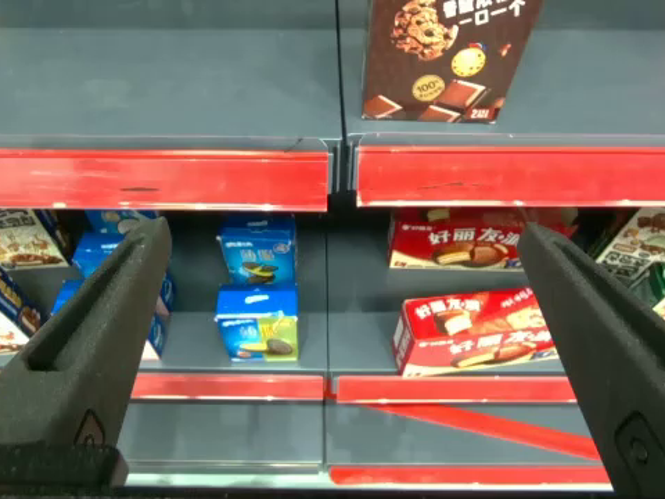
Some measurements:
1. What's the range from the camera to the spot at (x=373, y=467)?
87.8 centimeters
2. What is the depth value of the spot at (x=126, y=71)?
34.6 centimeters
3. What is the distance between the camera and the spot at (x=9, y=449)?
5.9 centimeters
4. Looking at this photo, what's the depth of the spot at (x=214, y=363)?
59.5 centimeters
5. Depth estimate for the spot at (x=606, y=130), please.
30.6 centimeters
